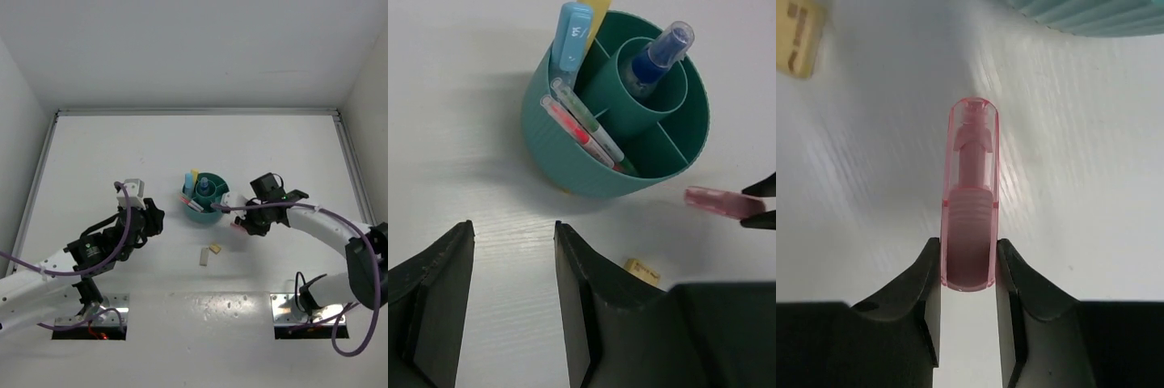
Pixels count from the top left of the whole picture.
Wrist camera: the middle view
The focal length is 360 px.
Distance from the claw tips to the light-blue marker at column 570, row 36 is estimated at 16 cm.
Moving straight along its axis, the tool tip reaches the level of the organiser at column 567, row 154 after 11 cm.
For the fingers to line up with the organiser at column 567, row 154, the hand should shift 4 cm to the right.
